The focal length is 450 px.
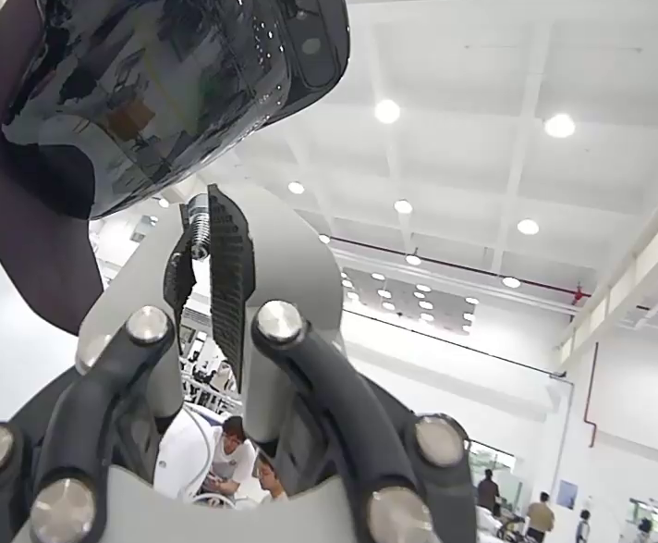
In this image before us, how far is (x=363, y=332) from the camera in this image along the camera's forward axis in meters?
8.166

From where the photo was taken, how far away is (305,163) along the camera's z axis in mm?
6373

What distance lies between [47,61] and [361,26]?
179.02 inches

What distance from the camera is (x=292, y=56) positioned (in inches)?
10.34

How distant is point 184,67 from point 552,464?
8.096m

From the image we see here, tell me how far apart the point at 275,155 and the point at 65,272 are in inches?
256.76

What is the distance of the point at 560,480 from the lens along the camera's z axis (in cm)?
702.4

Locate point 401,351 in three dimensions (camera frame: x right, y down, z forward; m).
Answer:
(1.120, 1.333, 7.986)

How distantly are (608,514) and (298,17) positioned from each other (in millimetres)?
8034

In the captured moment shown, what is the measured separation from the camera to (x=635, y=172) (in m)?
4.923

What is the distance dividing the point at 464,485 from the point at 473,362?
26.676 feet

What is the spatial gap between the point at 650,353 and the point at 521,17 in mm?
5479

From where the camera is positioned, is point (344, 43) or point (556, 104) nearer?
point (344, 43)

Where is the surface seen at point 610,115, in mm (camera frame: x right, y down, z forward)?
(2600, -1450, 4422)

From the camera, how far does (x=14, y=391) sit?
163 mm

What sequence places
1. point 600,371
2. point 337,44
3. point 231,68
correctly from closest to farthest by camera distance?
1. point 231,68
2. point 337,44
3. point 600,371

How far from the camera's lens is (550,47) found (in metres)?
3.960

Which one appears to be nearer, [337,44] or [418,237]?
[337,44]

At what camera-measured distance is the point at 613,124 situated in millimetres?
4475

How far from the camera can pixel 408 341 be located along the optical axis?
8020mm

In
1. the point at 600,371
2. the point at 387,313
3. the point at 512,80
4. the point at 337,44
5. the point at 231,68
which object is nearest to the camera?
the point at 231,68

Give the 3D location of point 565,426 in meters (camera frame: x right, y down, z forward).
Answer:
(3.298, 2.195, 7.218)

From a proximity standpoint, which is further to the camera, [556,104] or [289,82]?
[556,104]
